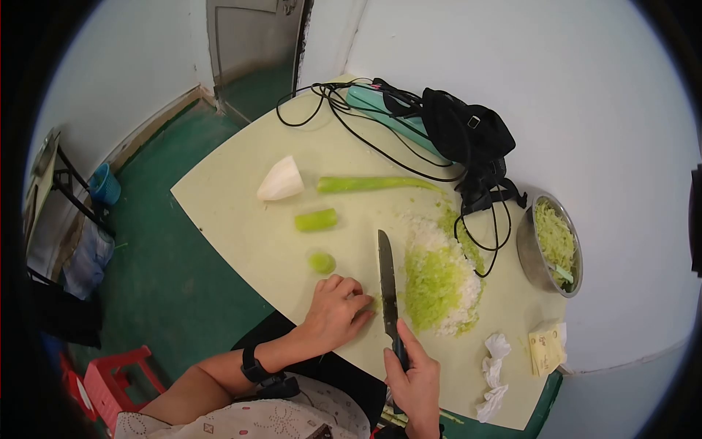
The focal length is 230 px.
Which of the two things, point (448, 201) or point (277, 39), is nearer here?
point (448, 201)

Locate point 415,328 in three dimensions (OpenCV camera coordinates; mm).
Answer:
(83, 179, 337)

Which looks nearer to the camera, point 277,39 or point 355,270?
point 355,270

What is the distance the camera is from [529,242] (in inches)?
16.29

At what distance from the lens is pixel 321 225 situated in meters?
0.35

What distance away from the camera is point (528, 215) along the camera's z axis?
1.509ft

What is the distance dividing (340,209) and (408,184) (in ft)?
0.51

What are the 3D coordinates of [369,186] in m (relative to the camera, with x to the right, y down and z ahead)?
(0.006, -0.065, 0.413)

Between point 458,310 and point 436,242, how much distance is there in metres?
0.13

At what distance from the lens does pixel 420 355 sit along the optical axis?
0.742 ft

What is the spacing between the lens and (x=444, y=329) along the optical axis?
346 millimetres

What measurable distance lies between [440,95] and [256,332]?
2.109 ft

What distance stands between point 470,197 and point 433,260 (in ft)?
0.63

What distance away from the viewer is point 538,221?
1.502 feet

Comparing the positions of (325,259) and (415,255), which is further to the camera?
(415,255)

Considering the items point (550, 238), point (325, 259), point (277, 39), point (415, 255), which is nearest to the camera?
point (325, 259)

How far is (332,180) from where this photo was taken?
0.39m

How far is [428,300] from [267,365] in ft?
0.88

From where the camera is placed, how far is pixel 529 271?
42.0cm

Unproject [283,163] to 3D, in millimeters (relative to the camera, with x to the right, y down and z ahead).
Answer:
(-131, -92, 335)

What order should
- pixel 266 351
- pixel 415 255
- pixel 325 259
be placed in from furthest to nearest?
1. pixel 415 255
2. pixel 325 259
3. pixel 266 351

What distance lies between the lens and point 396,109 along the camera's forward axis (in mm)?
478

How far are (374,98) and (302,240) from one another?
14.85 inches
